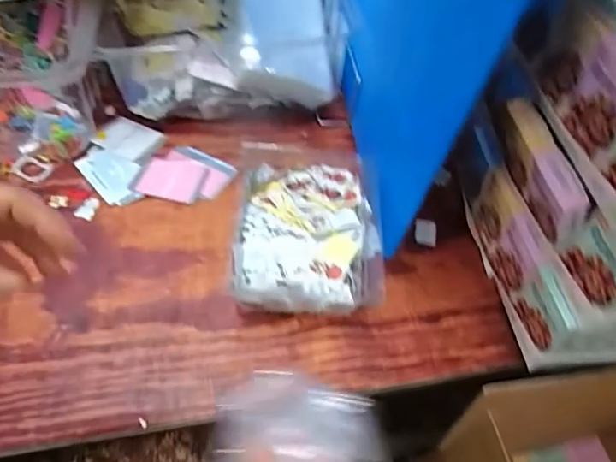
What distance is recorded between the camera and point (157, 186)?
0.607 meters

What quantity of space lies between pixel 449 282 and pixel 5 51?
67.0 cm

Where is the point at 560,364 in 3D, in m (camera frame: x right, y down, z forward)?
(0.248, 0.132, 0.472)

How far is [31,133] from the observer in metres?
0.625

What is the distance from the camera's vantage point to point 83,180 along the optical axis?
606 mm

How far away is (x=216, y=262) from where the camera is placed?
0.552 m

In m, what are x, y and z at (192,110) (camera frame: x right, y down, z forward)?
(-0.160, -0.167, 0.667)

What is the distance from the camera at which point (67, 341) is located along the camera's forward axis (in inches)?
19.18

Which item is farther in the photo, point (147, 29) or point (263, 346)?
point (147, 29)

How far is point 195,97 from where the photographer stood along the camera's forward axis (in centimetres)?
65.6

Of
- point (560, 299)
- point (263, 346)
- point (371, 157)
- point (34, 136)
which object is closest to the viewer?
point (560, 299)

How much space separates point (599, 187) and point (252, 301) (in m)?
0.329

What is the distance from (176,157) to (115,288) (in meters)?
0.203

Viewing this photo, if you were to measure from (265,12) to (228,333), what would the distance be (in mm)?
468

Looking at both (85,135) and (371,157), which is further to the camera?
(371,157)

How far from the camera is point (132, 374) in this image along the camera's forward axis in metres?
0.472

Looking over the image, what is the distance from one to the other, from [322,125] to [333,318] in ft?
0.994

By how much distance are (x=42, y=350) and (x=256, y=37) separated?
0.516 metres

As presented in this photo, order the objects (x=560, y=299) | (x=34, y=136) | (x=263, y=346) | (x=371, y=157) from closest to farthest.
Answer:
1. (x=560, y=299)
2. (x=263, y=346)
3. (x=34, y=136)
4. (x=371, y=157)

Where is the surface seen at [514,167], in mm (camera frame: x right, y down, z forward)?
(210, -65, 488)

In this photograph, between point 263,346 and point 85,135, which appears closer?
point 263,346

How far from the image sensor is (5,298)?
50.6 centimetres

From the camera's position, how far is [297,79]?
0.650 m
